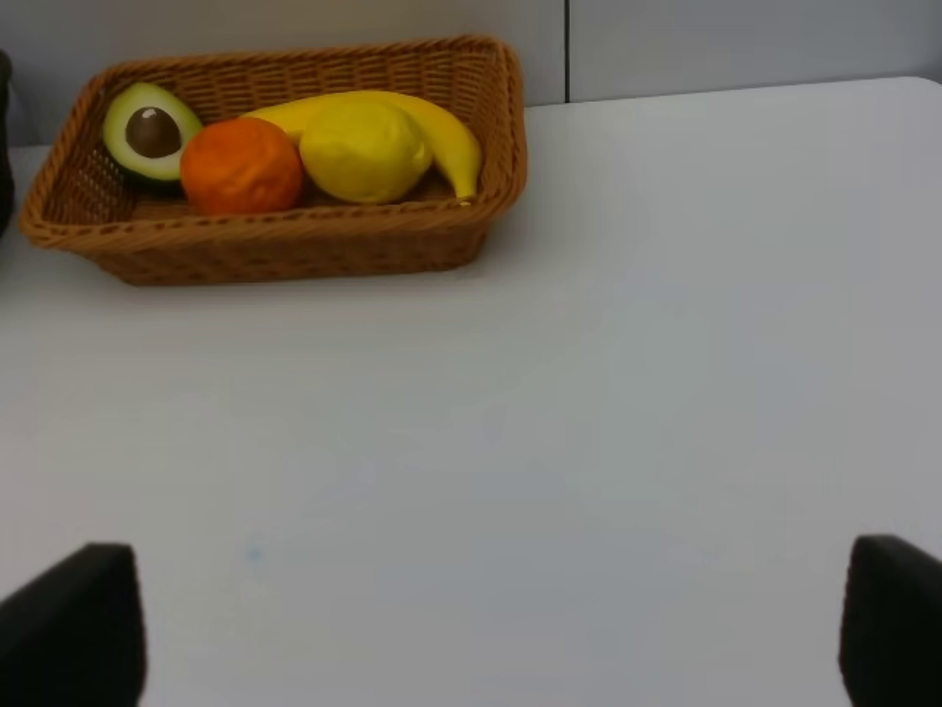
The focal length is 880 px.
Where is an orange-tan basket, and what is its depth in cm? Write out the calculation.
Location: (296, 252)
Edges: (33, 184), (526, 148)
Apparent span = sqrt((526 - 33)^2 + (184 - 148)^2) = 494 px
Real span: about 29.6 cm
Distance from the camera = focal length * real span / apparent span = 880 * 29.6 / 494 = 52.7 cm
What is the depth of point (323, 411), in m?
0.487
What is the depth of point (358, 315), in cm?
53.7
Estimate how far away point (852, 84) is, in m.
0.656
